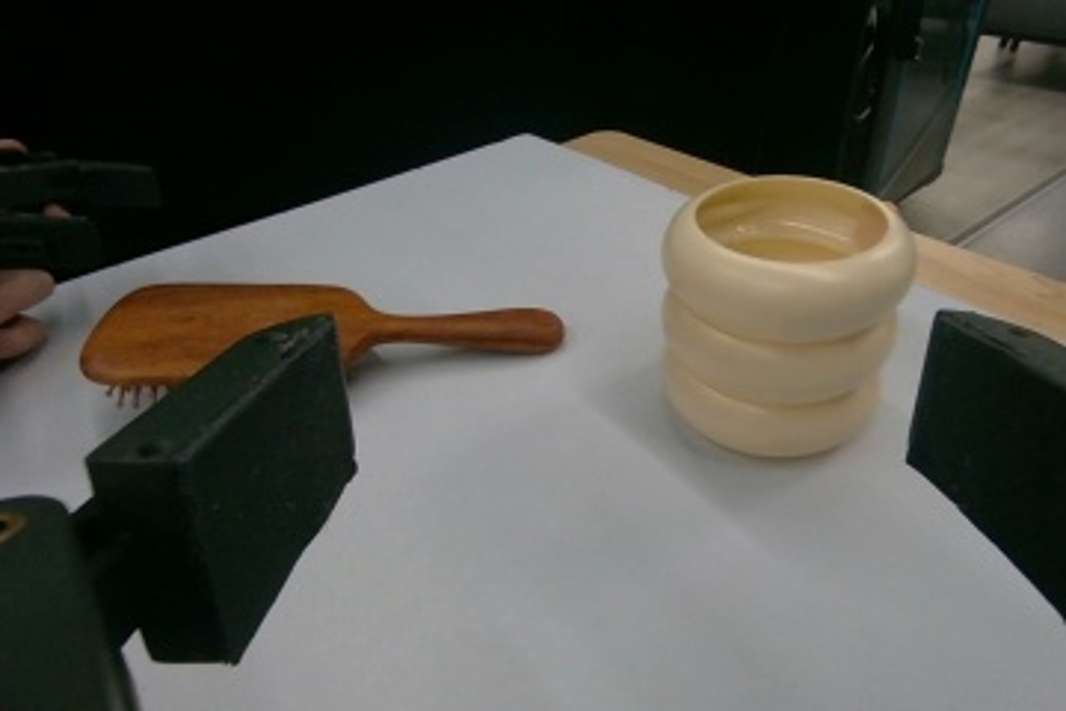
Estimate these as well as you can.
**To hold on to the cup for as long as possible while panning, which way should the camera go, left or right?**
right

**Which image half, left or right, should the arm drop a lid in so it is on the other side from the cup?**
left

